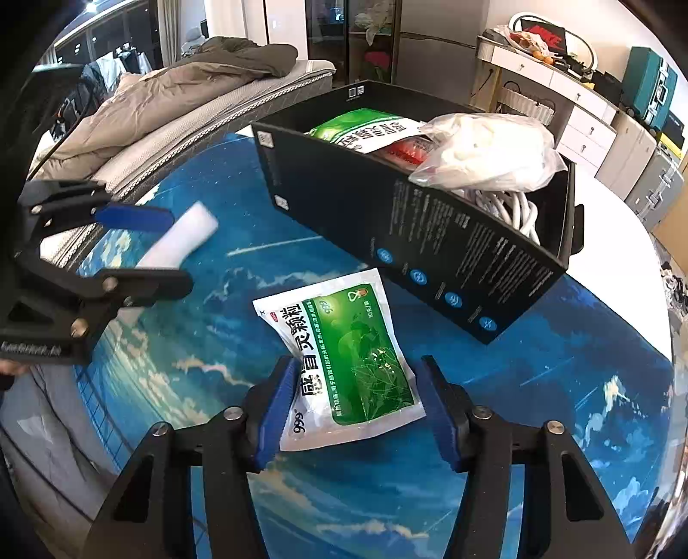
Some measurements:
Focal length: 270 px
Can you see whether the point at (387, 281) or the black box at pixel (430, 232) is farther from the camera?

point at (387, 281)

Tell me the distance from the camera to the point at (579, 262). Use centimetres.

16.7

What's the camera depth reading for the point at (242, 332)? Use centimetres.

13.3

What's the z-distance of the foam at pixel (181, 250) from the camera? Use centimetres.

14.6

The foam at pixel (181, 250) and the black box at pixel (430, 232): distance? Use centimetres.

15.4

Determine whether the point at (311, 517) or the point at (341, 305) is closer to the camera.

point at (311, 517)

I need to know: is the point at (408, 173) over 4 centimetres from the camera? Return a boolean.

true

